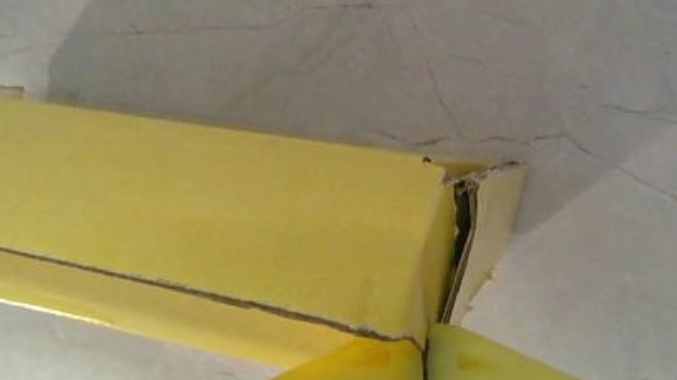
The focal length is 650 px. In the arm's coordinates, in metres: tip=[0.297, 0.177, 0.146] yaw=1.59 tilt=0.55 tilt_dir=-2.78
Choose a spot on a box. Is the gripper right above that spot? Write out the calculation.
Box: pixel (272, 249)
Where the gripper would land: (500, 240)
Gap right in the image ≈ -0.023 m
Gap up in the image ≈ 0.015 m
Image right, in the arm's axes = (cos(yaw), sin(yaw)) = (cos(1.59), sin(1.59)) = (-0.019, 1.000)
Image up, in the arm's axes = (-sin(yaw), cos(yaw)) = (-1.000, -0.019)
Move = gap right * image right + gap up * image up = -0.023 * (-0.019, 1.000) + 0.015 * (-1.000, -0.019) = (-0.015, -0.023) m
New position = tip + move = (0.297, 0.177) + (-0.015, -0.023) = (0.282, 0.154) m
Length of the move = sqrt((-0.015)^2 + (-0.023)^2) = 0.027 m
Lined up (within 0.02 m)? 0.027 >= 0.02, so no
